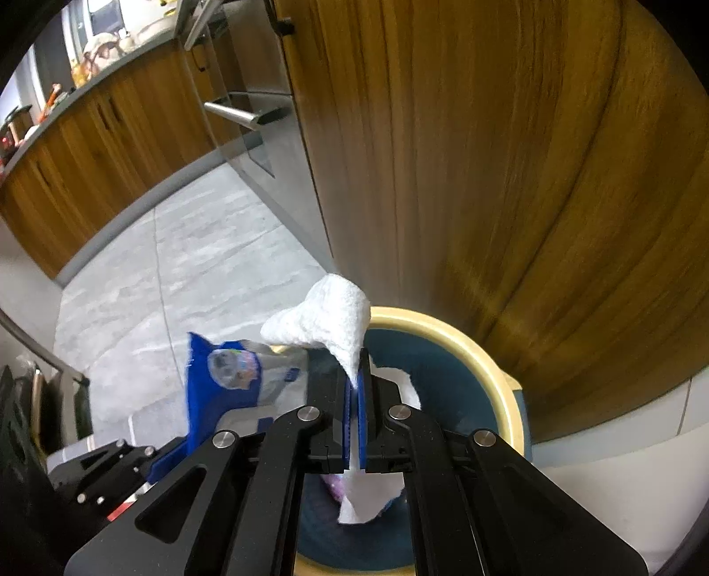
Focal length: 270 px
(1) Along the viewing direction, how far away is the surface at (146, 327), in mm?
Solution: 619 millimeters
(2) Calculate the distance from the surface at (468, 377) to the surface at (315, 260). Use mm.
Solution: 518 millimeters
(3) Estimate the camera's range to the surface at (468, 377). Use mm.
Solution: 228 millimeters
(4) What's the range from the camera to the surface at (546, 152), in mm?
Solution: 95 millimeters
